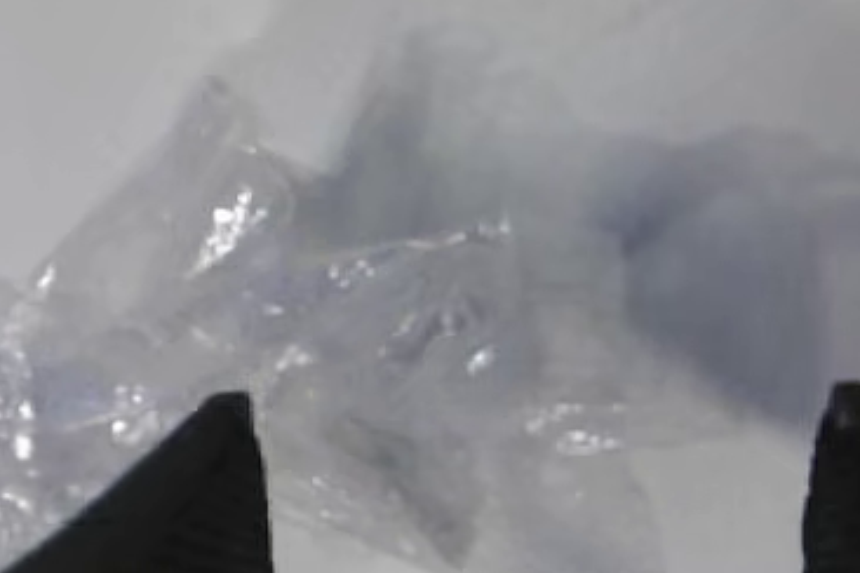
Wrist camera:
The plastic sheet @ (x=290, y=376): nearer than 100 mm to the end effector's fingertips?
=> Yes
